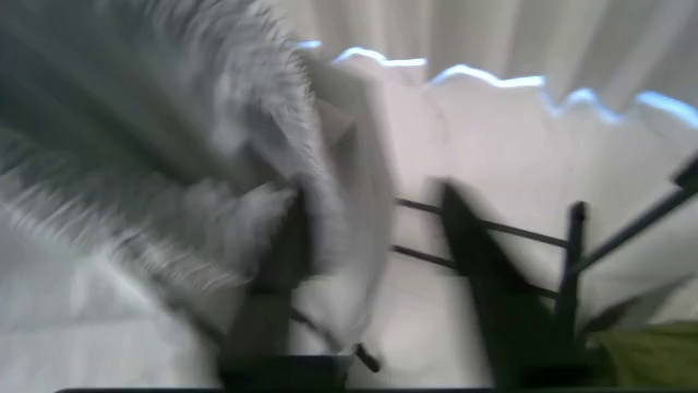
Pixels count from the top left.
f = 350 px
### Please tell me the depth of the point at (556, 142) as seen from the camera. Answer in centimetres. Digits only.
105.9

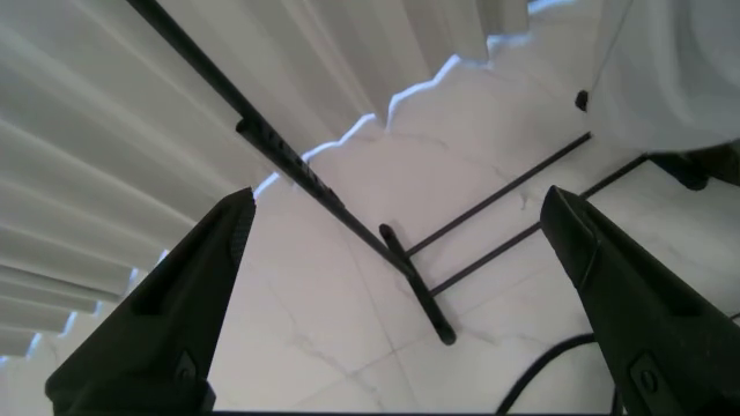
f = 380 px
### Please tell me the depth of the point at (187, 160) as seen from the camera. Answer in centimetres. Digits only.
127.1

